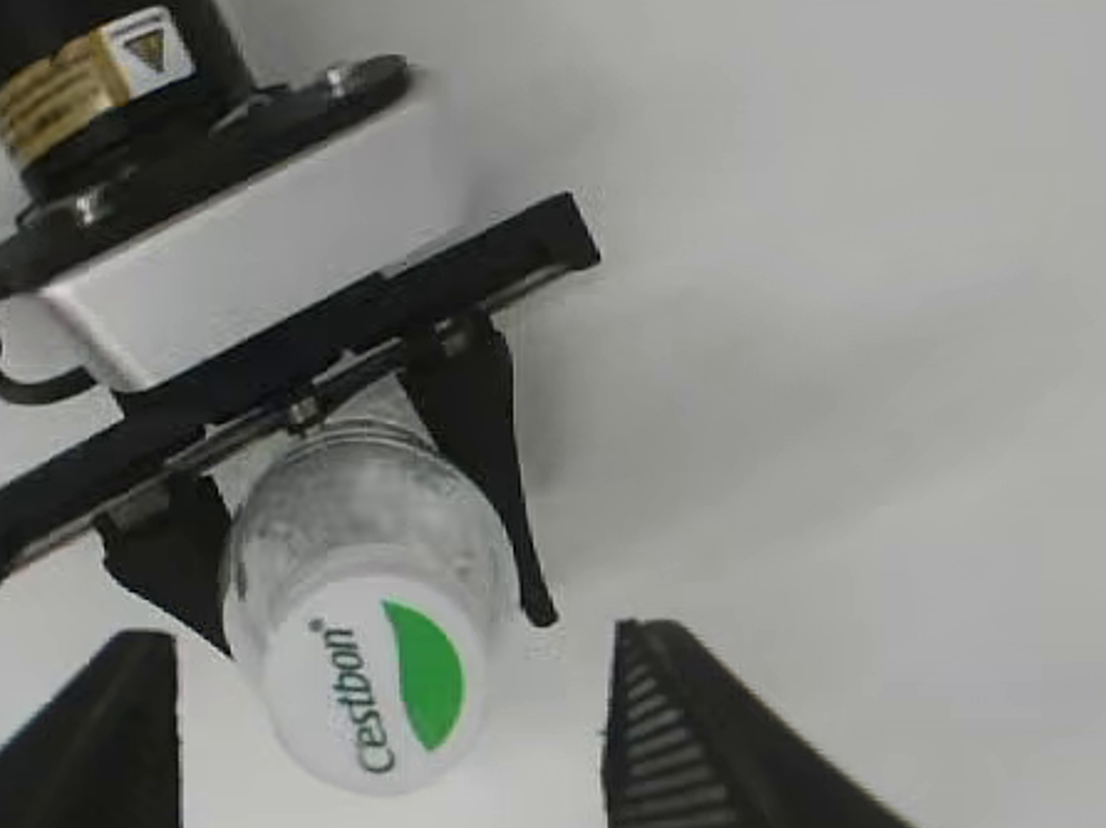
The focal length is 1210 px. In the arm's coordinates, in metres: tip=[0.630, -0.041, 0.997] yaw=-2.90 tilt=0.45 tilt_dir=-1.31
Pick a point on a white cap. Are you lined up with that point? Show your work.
White cap: at (375, 663)
Going straight down, the gripper lands at: (399, 666)
Gap right in the image ≈ -0.003 m
Gap up in the image ≈ 0.001 m
Image right, in the arm's axes = (cos(yaw), sin(yaw)) = (cos(-2.90), sin(-2.90)) = (-0.971, -0.239)
Image up, in the arm's axes = (-sin(yaw), cos(yaw)) = (0.239, -0.971)
Move = gap right × image right + gap up × image up = -0.003 × (-0.971, -0.239) + 0.001 × (0.239, -0.971) = (0.003, 0.000) m
New position = tip + move = (0.630, -0.041) + (0.003, 0.000) = (0.633, -0.041) m
Length of the move = √(0.003² + 0.000²) = 0.003 m
Lined up (within 0.02 m)? 0.003 < 0.02, so yes
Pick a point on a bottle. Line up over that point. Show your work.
Bottle: at (370, 566)
Going straight down, the gripper lands at: (399, 666)
Gap right in the image ≈ -0.003 m
Gap up in the image ≈ 0.012 m
Image right, in the arm's axes = (cos(yaw), sin(yaw)) = (cos(-2.90), sin(-2.90)) = (-0.971, -0.239)
Image up, in the arm's axes = (-sin(yaw), cos(yaw)) = (0.239, -0.971)
Move = gap right × image right + gap up × image up = -0.003 × (-0.971, -0.239) + 0.012 × (0.239, -0.971) = (0.006, -0.011) m
New position = tip + move = (0.630, -0.041) + (0.006, -0.011) = (0.636, -0.052) m
Length of the move = √(0.006² + (-0.011)²) = 0.013 m
Lined up before the move (within 0.02 m)? 0.013 < 0.02, so yes
